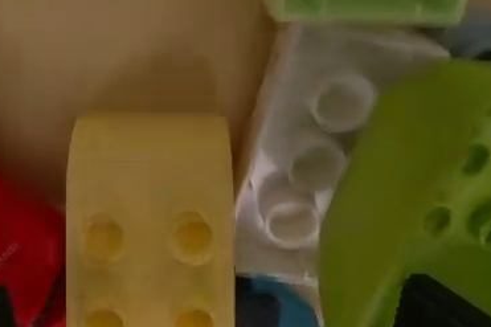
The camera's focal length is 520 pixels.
From the camera's view, does putting your hand on the left side of the crowding green block at [387, 183] and pushing move the crowding green block at [387, 183] toward the yellow block at [150, 270]?
(a) no
(b) yes
a
To set a block down between the yellow block at [150, 270] and the crowding green block at [387, 183] in the image, which side of the yellow block at [150, 270] should it go on, right or left?
(a) right
(b) left
a
